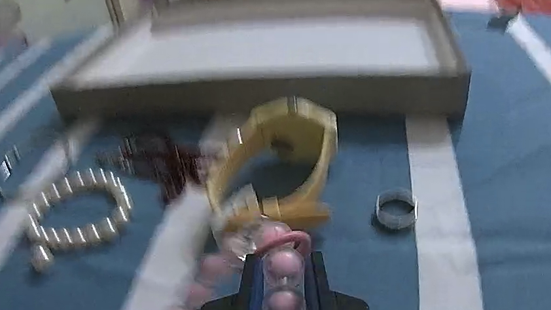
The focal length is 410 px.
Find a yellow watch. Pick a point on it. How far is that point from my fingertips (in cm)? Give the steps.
Where the fingertips would meet: pixel (288, 275), depth ≈ 12.9 cm
Yellow watch: pixel (293, 128), depth ≈ 21.4 cm
Ahead = object depth - fingertip depth = 21.4 - 12.9 = 8.5 cm
Right of the fingertips ≈ 0.3 cm
Down from the fingertips ≈ -5.6 cm
Straight-line distance = √(ahead² + right² + down²) = √(8.5² + 0.3² + (-5.6)²) = 10.2 cm
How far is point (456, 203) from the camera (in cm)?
19.2
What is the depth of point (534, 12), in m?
0.932
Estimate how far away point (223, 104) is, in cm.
27.4
